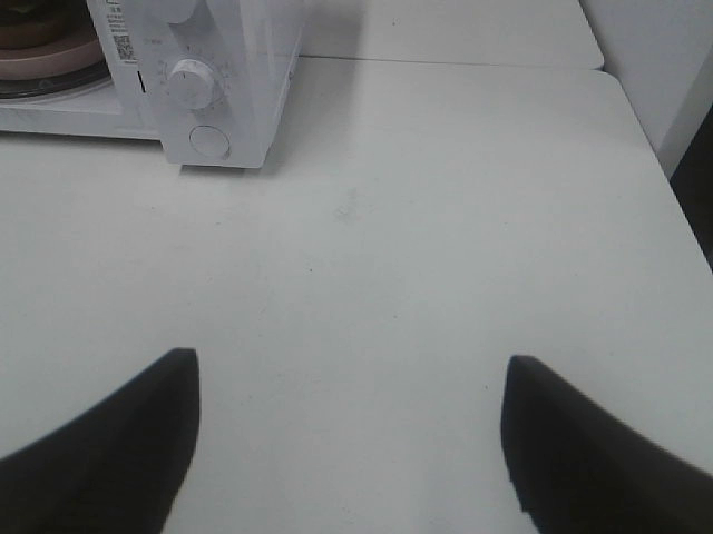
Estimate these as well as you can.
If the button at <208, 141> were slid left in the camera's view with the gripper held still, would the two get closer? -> No.
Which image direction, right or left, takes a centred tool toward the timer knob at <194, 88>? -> Left.
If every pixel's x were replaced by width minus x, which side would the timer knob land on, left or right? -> Right.
